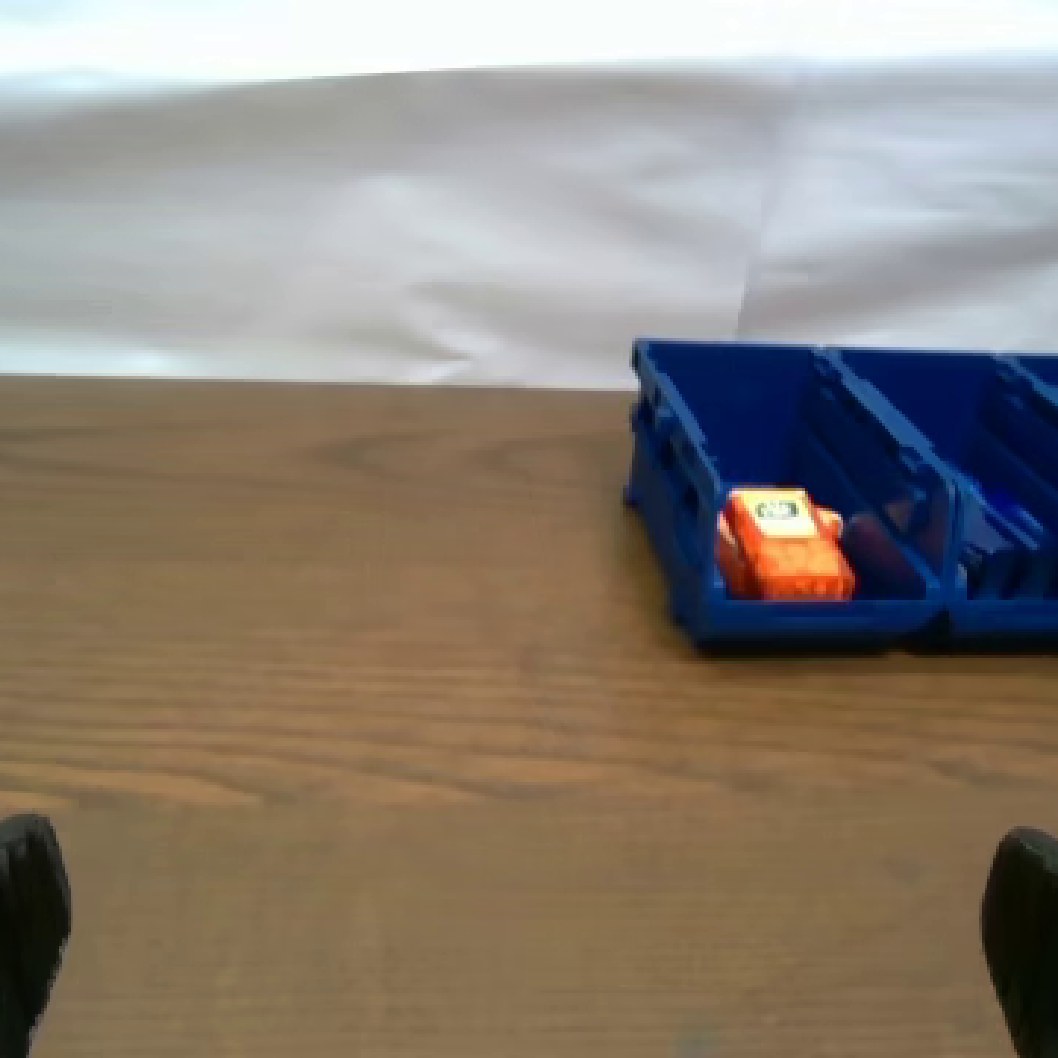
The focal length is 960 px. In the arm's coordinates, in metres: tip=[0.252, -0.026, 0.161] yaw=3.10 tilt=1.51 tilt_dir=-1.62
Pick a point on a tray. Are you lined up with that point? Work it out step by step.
Tray: at (765, 398)
Going straight down, the gripper lands: below the image
Error right in the image ≈ 0.117 m
Error up in the image ≈ 0.406 m
Image right, in the arm's axes = (cos(yaw), sin(yaw)) = (cos(3.10), sin(3.10)) = (-0.999, 0.042)
Image up, in the arm's axes = (-sin(yaw), cos(yaw)) = (-0.042, -0.999)
Move = error right × image right + error up × image up = 0.117 × (-0.999, 0.042) + 0.406 × (-0.042, -0.999) = (-0.134, -0.401) m
Target = tip + move = (0.252, -0.026) + (-0.134, -0.401) = (0.118, -0.427) m
Distance to move = √((-0.134)² + (-0.401)²) = 0.423 m
Lined up (within 0.02 m)? 0.423 ≥ 0.02, so no
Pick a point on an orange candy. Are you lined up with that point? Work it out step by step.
Orange candy: at (783, 545)
Going straight down, the gripper lands: below the image
Error right in the image ≈ 0.106 m
Error up in the image ≈ 0.277 m
Image right, in the arm's axes = (cos(yaw), sin(yaw)) = (cos(3.10), sin(3.10)) = (-0.999, 0.042)
Image up, in the arm's axes = (-sin(yaw), cos(yaw)) = (-0.042, -0.999)
Move = error right × image right + error up × image up = 0.106 × (-0.999, 0.042) + 0.277 × (-0.042, -0.999) = (-0.118, -0.272) m
Target = tip + move = (0.252, -0.026) + (-0.118, -0.272) = (0.134, -0.298) m
Distance to move = √((-0.118)² + (-0.272)²) = 0.296 m
Lined up (within 0.02 m)? 0.296 ≥ 0.02, so no
